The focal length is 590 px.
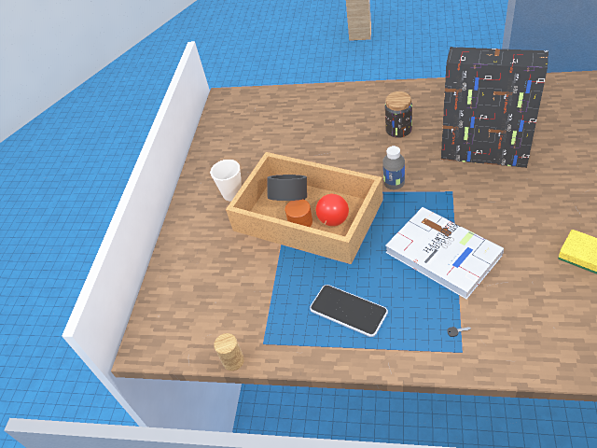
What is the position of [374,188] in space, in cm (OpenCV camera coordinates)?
(16.9, -8.0, 130.9)

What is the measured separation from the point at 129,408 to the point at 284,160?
0.665 metres

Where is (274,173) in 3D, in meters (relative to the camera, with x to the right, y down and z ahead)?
(-0.059, -0.127, 1.467)

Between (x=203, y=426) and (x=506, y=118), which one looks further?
(x=203, y=426)

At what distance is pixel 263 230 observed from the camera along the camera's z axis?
1325mm

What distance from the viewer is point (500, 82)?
4.055 ft

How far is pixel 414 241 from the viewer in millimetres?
1259

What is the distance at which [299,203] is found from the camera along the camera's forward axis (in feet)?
4.389

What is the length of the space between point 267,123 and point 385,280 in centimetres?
62.4

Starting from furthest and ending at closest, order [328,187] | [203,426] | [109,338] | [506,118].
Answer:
[203,426] → [328,187] → [506,118] → [109,338]

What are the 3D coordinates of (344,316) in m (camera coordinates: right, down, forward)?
(0.093, 0.186, 1.180)

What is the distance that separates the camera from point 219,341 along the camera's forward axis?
1111 mm

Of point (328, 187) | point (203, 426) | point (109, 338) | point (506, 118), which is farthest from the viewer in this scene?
point (203, 426)

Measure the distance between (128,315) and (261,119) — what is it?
0.672m

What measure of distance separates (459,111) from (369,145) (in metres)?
0.268

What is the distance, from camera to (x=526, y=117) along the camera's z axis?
1.281 meters

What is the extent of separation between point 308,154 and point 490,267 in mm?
556

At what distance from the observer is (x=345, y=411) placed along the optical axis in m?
2.027

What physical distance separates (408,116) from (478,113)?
0.205m

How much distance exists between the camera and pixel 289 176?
1398 millimetres

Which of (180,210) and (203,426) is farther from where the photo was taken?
(203,426)

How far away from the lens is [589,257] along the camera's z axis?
1.169 m

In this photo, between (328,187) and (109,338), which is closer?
(109,338)
